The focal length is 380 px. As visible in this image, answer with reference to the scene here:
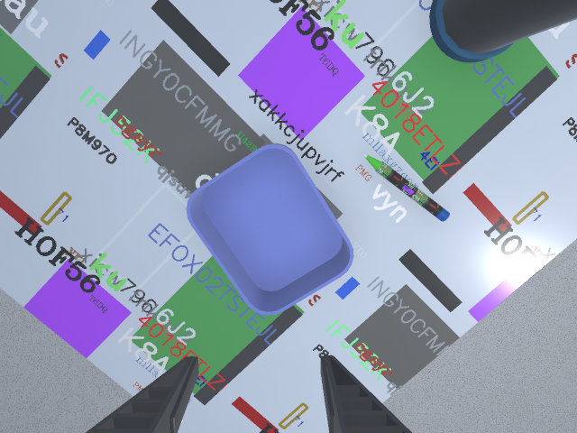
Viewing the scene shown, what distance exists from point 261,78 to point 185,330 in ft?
0.98

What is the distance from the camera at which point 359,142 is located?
0.41m

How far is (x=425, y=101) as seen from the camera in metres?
0.41

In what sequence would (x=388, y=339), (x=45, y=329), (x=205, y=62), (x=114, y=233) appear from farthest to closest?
1. (x=45, y=329)
2. (x=388, y=339)
3. (x=114, y=233)
4. (x=205, y=62)

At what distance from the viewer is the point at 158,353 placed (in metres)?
0.46

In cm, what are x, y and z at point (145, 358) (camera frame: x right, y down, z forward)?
(-17.2, 17.1, 46.3)

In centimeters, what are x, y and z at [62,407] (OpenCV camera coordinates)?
(-69.3, 58.5, 118.0)

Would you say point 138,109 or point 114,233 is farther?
point 114,233

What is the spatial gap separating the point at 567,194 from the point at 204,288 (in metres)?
0.42

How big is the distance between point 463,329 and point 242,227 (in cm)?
28.8

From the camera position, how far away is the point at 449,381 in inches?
46.03

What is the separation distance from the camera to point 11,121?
1.333ft

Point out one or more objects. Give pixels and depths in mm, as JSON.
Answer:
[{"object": "marker", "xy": [408, 188], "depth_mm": 410}, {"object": "bin", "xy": [270, 229], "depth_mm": 429}]

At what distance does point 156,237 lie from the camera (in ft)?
1.42

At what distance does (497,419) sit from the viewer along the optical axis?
119.7cm

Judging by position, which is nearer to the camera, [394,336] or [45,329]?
[394,336]

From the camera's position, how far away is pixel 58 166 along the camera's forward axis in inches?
16.39

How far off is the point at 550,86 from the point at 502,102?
0.167 feet
